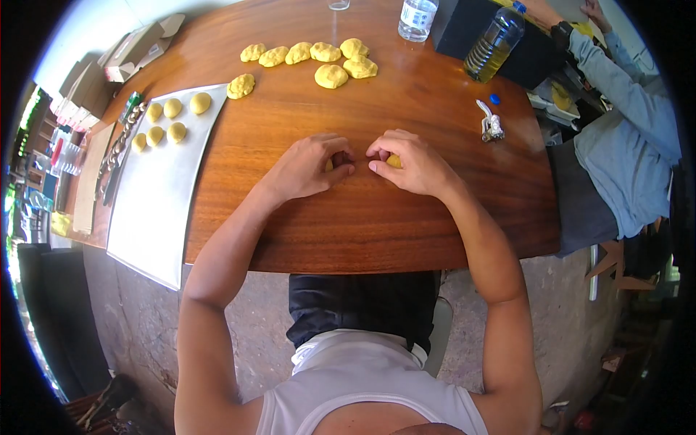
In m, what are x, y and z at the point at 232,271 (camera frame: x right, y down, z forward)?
(-0.167, 0.081, 0.285)

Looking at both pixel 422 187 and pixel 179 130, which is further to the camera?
pixel 179 130

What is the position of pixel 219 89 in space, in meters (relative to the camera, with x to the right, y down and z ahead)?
(-0.289, -0.285, 0.383)

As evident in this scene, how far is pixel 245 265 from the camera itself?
30.6 cm

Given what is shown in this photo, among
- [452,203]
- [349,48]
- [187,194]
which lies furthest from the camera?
[349,48]

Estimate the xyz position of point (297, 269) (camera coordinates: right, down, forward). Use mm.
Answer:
(-79, 84, 337)

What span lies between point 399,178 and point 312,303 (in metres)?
0.395

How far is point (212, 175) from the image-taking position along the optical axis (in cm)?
35.5

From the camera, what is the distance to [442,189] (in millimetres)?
289

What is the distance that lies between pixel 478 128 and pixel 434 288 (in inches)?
16.38

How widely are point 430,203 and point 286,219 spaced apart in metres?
0.239

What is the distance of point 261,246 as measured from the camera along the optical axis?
340mm

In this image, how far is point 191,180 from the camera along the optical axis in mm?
345

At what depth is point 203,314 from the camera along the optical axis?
0.257 metres

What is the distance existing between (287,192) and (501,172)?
398mm

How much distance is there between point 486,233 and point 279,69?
19.92 inches

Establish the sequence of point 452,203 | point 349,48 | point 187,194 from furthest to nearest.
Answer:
point 349,48 → point 187,194 → point 452,203

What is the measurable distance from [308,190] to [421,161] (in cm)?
16.1

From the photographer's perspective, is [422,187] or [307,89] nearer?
[422,187]

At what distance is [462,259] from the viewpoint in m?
0.342

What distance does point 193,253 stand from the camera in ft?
1.083

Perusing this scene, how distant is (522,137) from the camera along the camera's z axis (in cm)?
38.4

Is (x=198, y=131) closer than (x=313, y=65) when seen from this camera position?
Yes
